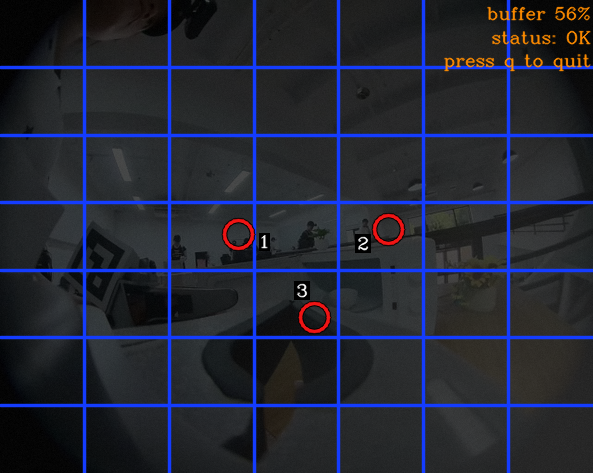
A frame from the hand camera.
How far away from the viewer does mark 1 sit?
The camera is 18.9 ft from mark 1.
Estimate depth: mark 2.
The camera is 16.5 ft from mark 2.
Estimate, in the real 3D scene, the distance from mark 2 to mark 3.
I get 20.3 ft.
